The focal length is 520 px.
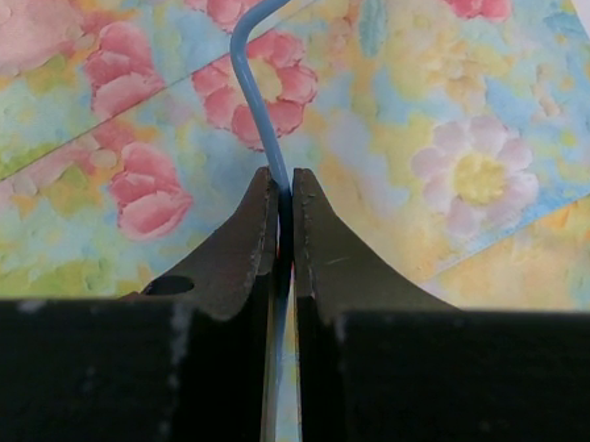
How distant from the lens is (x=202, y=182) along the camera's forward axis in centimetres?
17.1

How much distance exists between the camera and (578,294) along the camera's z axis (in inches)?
7.04

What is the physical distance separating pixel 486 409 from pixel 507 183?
150mm

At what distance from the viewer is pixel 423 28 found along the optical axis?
0.561 feet

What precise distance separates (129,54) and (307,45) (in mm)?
61

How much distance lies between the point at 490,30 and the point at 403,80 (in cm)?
3.6

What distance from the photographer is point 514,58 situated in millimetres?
173

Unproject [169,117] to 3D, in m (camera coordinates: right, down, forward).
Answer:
(-0.043, -0.035, 0.169)

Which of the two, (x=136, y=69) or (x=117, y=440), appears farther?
(x=136, y=69)

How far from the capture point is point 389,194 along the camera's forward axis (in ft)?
0.567

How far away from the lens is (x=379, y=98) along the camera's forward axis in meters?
0.171

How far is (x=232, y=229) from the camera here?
107 mm

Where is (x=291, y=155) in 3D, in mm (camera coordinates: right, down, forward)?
(-2, -23, 176)

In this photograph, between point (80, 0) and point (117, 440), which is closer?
point (117, 440)

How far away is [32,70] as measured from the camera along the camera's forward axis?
165 millimetres

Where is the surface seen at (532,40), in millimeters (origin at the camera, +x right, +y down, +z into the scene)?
(83, -63, 174)

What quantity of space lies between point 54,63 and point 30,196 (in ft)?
0.149

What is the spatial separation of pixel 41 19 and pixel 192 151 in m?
0.067

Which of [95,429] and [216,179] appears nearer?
[95,429]

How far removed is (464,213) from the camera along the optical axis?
6.79 inches

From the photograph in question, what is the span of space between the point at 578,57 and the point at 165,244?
158 mm
